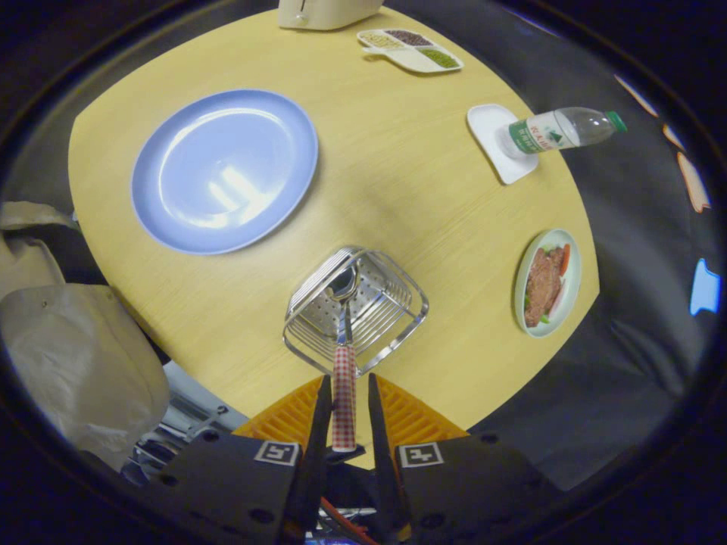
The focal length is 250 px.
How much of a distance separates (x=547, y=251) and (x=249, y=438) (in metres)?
0.448

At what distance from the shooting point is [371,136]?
0.849ft

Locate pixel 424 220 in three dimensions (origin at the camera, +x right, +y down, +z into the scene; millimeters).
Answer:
(75, -74, 293)

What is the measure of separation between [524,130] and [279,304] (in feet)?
1.377

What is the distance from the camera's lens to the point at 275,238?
0.856 ft

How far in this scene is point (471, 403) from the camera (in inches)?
14.82

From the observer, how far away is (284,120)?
219 mm

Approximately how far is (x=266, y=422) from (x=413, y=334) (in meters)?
0.259

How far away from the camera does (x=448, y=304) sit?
32.2 centimetres

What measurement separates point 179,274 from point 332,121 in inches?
11.07

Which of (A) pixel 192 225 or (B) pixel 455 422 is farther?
(B) pixel 455 422

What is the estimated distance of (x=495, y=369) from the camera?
370 mm

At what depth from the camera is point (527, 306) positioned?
0.322m

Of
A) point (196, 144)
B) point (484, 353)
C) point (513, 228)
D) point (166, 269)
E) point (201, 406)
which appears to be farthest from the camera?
point (201, 406)

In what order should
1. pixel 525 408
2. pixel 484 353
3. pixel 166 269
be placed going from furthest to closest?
pixel 525 408, pixel 484 353, pixel 166 269

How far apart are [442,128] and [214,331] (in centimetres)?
43.0

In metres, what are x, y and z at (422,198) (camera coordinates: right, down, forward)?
(0.072, -0.104, 0.287)

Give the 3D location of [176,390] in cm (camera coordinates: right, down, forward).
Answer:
(-88.8, 62.5, 78.4)

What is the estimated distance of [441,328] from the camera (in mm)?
327

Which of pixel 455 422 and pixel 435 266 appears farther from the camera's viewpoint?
pixel 455 422

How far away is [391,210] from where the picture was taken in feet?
0.928

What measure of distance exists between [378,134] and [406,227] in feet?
0.459

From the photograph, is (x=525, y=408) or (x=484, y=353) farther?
(x=525, y=408)
